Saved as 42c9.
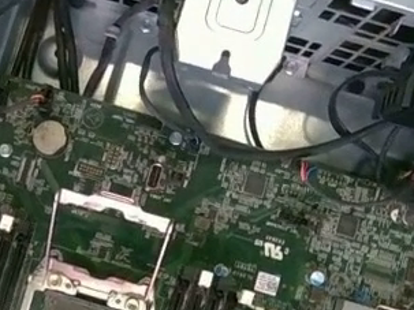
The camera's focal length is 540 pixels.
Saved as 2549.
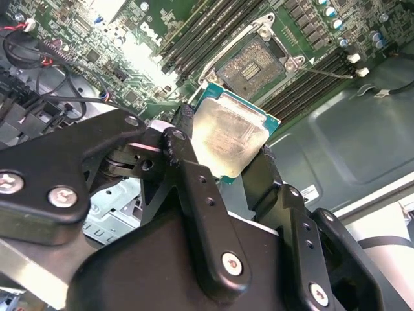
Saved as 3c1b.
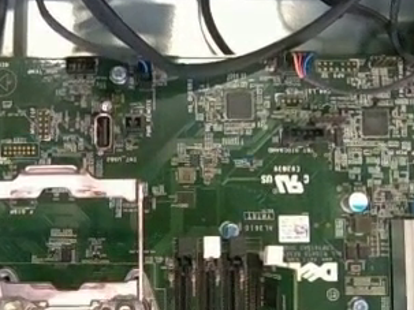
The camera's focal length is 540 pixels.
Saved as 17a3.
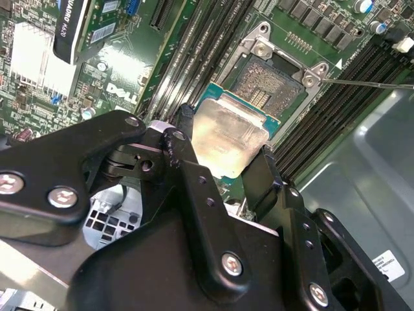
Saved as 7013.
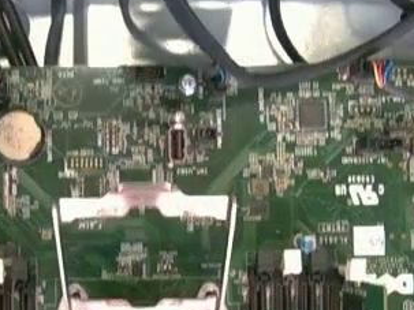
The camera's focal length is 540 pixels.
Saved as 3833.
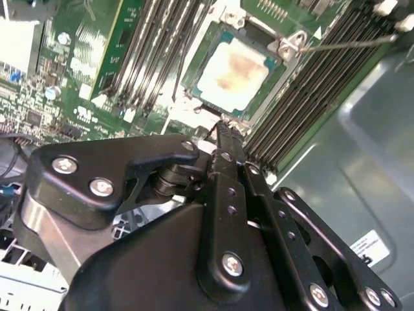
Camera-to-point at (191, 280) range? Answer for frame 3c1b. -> 8.8 in
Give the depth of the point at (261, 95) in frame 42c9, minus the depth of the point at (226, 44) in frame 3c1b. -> 3.9 in
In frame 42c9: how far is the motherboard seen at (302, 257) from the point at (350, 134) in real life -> 2.9 in
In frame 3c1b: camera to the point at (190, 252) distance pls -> 8.6 in
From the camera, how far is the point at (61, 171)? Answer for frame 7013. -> 8.6 in
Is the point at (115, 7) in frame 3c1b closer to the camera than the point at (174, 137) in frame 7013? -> no
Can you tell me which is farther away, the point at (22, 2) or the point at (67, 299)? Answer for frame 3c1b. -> the point at (22, 2)
